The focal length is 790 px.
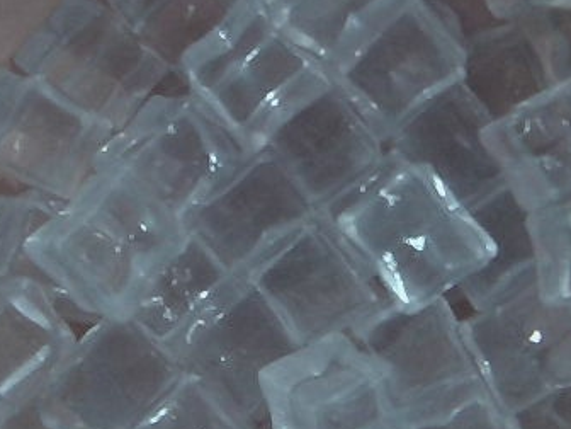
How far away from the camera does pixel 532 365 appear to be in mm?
176

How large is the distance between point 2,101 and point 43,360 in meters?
0.056

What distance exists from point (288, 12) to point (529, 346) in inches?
3.51

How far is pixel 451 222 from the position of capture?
0.566ft

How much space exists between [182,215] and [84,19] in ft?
0.161

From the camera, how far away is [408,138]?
17.4 cm

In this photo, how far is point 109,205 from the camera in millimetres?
171

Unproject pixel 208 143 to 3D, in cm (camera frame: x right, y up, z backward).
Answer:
(-1.7, 1.6, -17.4)

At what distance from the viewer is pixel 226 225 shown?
0.175m

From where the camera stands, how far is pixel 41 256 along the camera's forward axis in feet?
0.547

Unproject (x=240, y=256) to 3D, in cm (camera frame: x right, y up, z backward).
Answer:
(-1.0, -0.9, -17.5)

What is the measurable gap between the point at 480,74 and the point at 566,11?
2.2 centimetres

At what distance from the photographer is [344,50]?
0.558ft

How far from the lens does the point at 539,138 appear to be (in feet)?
0.572

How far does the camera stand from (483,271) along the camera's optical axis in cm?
17.6

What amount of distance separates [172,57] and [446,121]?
0.063 m

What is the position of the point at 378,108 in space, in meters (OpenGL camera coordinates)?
(0.020, 0.023, -0.172)

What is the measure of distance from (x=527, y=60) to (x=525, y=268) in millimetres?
45
